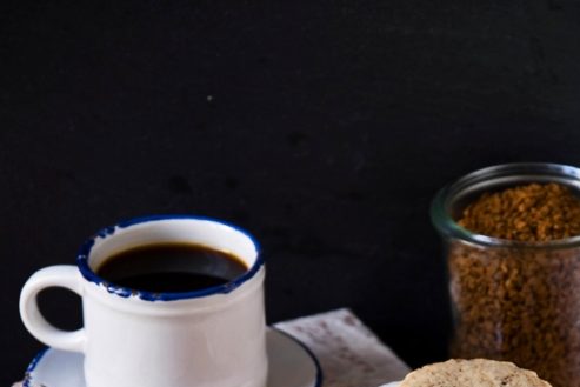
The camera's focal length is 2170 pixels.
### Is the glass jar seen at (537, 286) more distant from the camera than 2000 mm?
nope

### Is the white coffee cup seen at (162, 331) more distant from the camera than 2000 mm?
nope

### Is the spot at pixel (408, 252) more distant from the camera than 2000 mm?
nope

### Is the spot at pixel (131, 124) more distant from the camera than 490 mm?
yep

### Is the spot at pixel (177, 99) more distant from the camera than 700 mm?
yep

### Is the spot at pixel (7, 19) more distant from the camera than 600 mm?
yep

